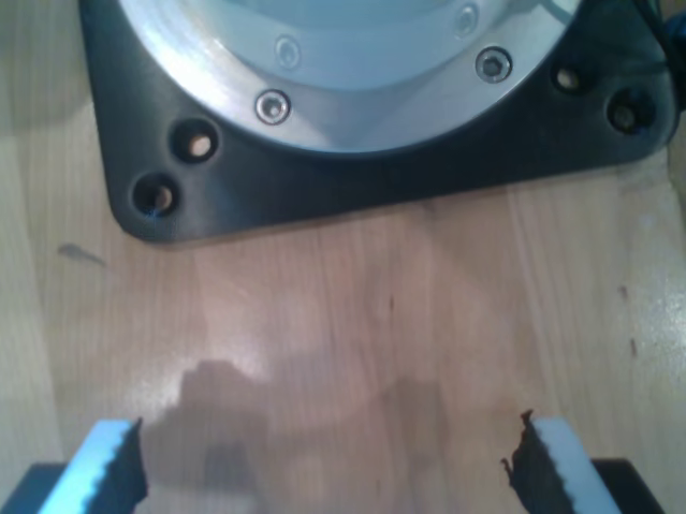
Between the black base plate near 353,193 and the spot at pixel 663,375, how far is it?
9.4 cm
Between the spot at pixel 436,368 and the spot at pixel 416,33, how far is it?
9.4 cm
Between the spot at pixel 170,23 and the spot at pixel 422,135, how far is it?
6.6 cm
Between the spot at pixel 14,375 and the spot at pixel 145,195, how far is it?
5.9 cm
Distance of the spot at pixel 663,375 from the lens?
17.2 cm
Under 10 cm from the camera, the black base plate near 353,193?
no
